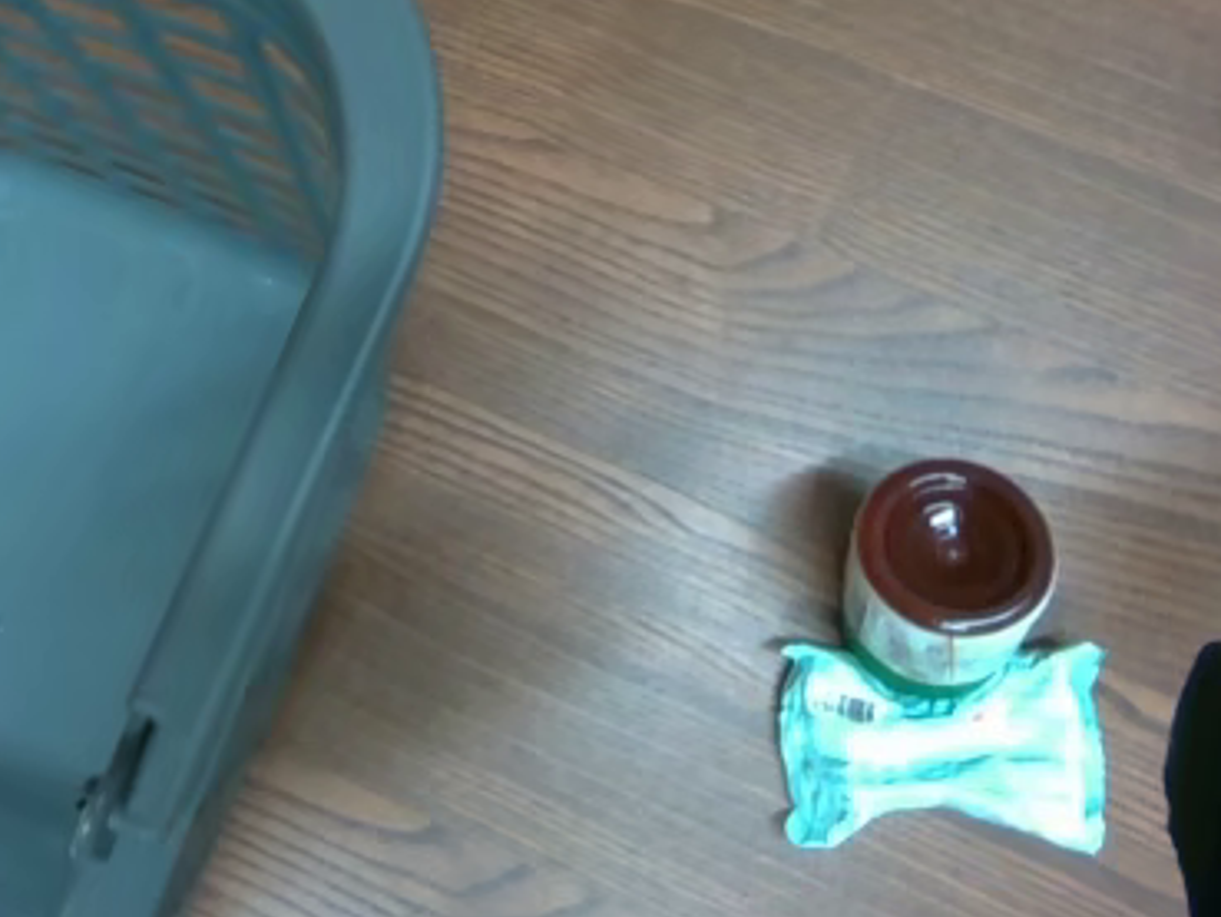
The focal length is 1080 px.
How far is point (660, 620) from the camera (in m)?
0.448
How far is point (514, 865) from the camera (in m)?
0.432
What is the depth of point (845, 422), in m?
0.461
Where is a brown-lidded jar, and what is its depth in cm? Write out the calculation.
Position in the image: (951, 561)
Edges: (949, 461), (949, 686)
Apparent size = 686 - 461 = 225 px
Physical size ≈ 8.2 cm
Distance = focal length × physical size / apparent size = 1080 × 8.2 / 225 = 39.4 cm
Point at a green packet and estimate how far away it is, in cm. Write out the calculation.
Position in the image: (987, 753)
Edges: (782, 748), (1100, 748)
Apparent size = 1100 - 782 = 318 px
Physical size ≈ 11.9 cm
Distance = focal length × physical size / apparent size = 1080 × 11.9 / 318 = 40.4 cm
